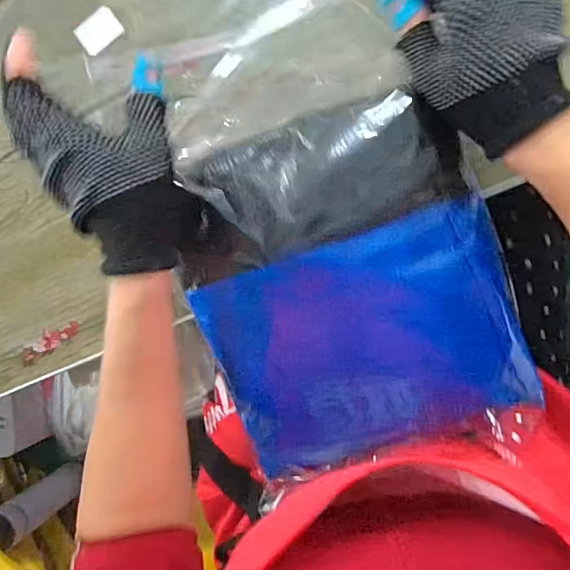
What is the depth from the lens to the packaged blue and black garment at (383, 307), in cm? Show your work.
Edge pixels: (307, 115), (404, 441)
Real size across the view ≈ 27.4 cm
Size in the image = √((404 - 307)² + (441 - 115)²) = 340 px
Focal length ≈ 480 px
Depth = focal length × real size / size in the image = 480 × 27.4 / 340 = 38.7 cm
